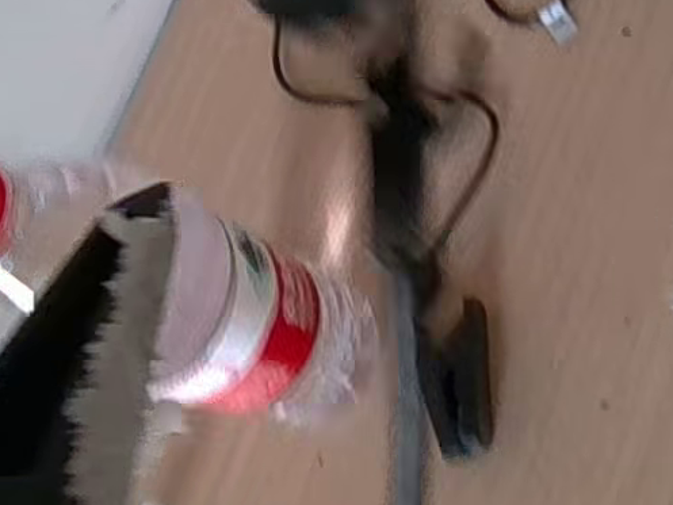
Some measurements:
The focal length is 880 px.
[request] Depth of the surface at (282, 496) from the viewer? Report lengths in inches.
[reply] 14 inches from the camera.
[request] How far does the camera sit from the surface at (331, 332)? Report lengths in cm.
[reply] About 32 centimeters.
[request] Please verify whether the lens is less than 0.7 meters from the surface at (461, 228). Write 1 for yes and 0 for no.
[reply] 1
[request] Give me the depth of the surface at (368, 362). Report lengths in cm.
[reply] About 35 centimeters from the camera.
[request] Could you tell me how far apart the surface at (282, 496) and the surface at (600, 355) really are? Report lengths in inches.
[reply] Estimated: 6 inches.
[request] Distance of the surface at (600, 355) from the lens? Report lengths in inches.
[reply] It's about 13 inches away.
